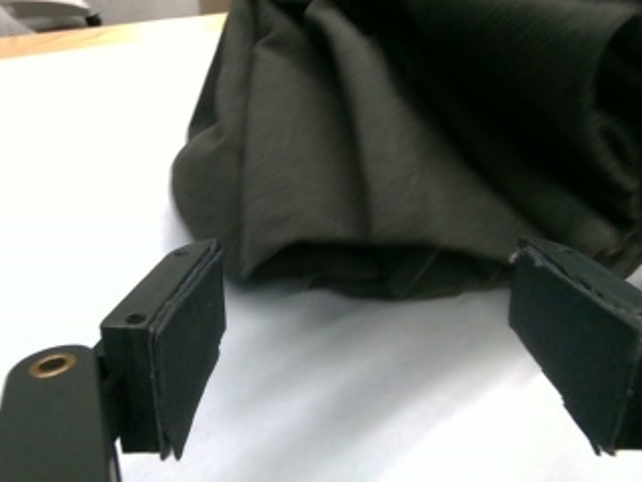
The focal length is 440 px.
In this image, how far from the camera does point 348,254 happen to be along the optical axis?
19.3 centimetres

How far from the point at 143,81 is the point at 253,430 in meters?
0.268

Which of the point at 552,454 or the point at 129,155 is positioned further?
the point at 129,155

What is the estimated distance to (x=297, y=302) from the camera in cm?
19.9

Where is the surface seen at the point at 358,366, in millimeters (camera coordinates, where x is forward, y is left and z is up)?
(179, -15, -52)

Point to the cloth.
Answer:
(420, 129)

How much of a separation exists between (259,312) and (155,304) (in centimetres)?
12.1

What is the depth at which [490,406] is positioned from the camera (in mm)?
174

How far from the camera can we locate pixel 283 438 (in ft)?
0.511

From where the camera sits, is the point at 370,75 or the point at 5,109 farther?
the point at 5,109

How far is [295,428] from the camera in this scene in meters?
0.159

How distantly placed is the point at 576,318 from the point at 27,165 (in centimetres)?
26.9

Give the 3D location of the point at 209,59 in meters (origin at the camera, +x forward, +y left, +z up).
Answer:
(0.357, 0.091, 0.149)

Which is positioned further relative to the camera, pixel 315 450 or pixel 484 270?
pixel 484 270

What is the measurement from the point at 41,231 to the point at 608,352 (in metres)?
0.229

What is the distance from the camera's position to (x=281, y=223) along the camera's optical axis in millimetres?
165

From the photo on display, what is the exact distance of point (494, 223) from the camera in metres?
0.174

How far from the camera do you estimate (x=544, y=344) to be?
0.290ft
